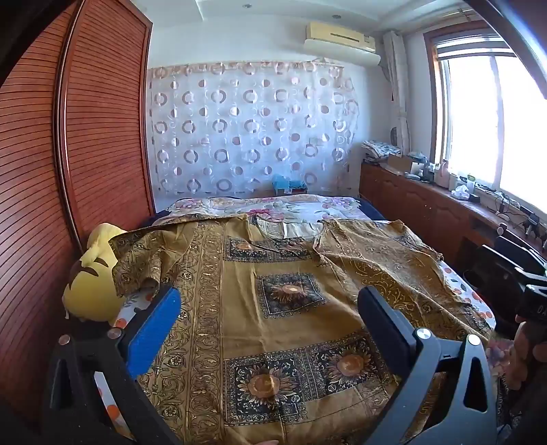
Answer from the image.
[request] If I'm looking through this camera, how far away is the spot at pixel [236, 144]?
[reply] 1.983 m.
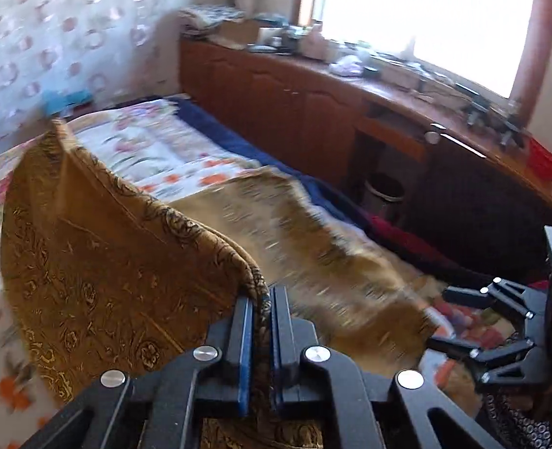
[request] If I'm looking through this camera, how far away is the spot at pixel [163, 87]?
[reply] 1.893 m.
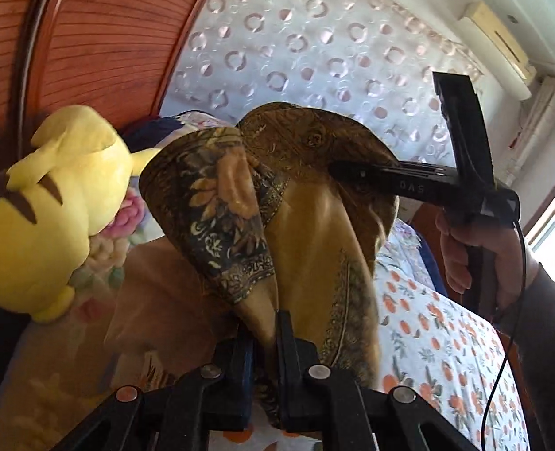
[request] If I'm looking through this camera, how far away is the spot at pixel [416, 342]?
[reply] 0.266 m.
